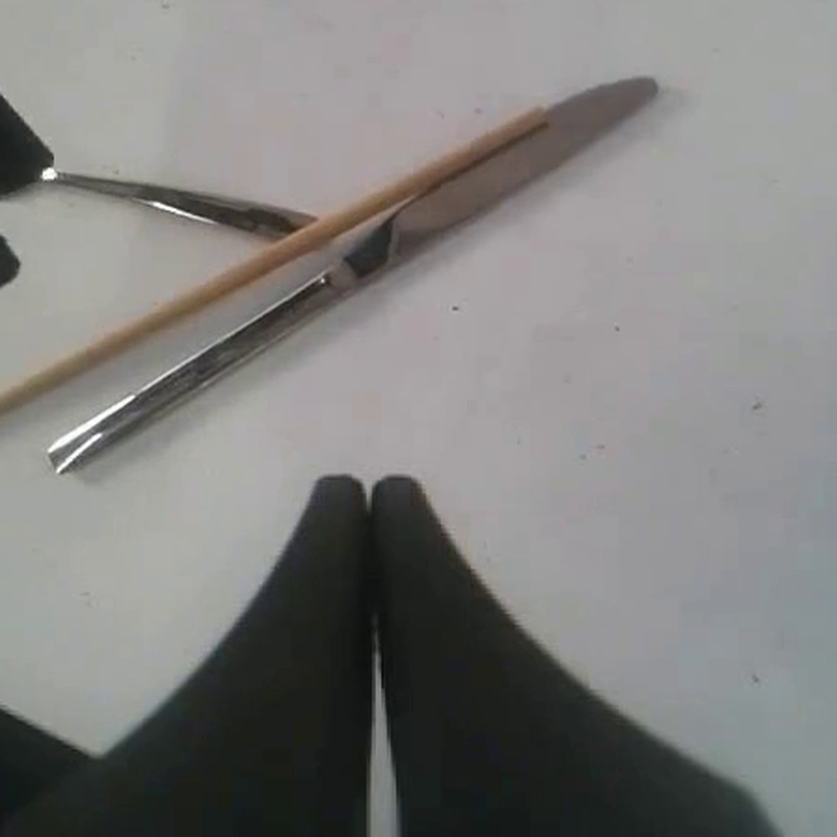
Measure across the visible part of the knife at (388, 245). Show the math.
Real span: about 21.3 cm
Edge pixels: (52, 466), (645, 78)
Span in pixels = sqrt((645 - 52)^2 + (466 - 78)^2) = 709 px
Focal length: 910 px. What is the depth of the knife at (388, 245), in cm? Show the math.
Distance from the camera = focal length * real span / span in pixels = 910 * 21.3 / 709 = 27.3 cm
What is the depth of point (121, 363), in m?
0.293
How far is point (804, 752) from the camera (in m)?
0.223
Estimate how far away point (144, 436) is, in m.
0.287
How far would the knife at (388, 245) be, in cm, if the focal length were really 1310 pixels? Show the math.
Distance from the camera = focal length * real span / span in pixels = 1310 * 21.3 / 709 = 39.4 cm
